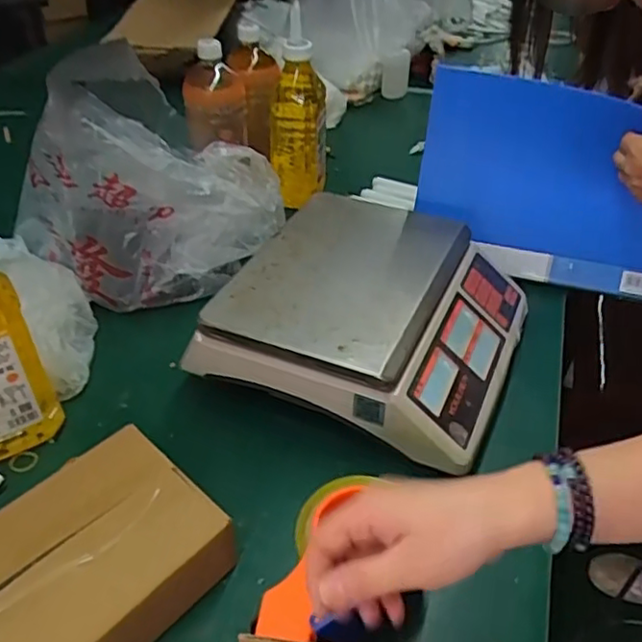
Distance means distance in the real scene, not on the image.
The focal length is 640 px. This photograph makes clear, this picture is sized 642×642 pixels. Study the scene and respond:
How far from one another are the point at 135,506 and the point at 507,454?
631 mm

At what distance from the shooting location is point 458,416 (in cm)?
58.3

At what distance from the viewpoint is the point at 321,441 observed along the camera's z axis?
61.3 cm

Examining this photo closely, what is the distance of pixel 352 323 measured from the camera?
592mm

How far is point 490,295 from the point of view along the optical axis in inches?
27.63

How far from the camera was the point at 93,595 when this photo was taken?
42.9 centimetres

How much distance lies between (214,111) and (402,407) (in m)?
0.52

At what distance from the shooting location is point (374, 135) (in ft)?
3.77

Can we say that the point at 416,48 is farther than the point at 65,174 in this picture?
Yes

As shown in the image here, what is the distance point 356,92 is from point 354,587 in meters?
1.15

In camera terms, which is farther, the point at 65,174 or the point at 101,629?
the point at 65,174

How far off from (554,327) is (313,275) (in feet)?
1.27

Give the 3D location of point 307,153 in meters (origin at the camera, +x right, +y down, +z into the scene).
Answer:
(-0.020, -0.246, 0.938)

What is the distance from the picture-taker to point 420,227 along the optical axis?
2.389 ft

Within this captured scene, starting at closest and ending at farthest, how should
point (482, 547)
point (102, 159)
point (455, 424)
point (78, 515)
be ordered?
point (482, 547)
point (78, 515)
point (455, 424)
point (102, 159)

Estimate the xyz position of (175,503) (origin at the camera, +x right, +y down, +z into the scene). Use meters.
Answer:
(-0.111, 0.139, 0.485)

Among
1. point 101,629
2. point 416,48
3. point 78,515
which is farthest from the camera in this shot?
point 416,48

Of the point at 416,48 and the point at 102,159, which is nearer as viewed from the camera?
the point at 102,159

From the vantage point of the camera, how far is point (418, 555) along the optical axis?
319 mm

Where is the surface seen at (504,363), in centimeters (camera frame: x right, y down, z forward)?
(19.7, 4.6, 67.9)

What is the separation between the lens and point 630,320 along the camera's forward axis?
4.007 feet

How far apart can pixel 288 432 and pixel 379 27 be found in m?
0.93

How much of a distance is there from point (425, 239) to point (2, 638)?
53.0 centimetres
